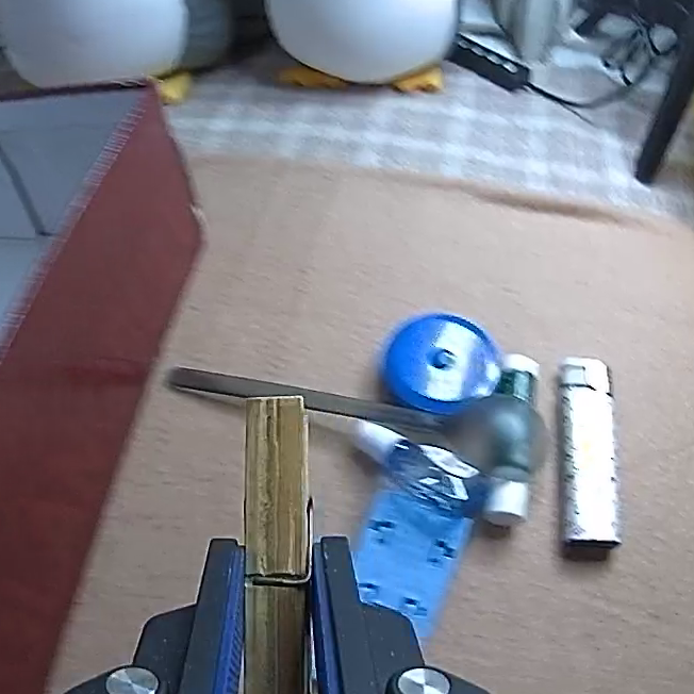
Looking at the picture, what's the actual width of the blue cap at pixel (442, 362) in m? Just the number.
0.049
Please give distance of the lighter at pixel (583, 381) from the blue cap at pixel (442, 362). [m] Just the number.
0.063
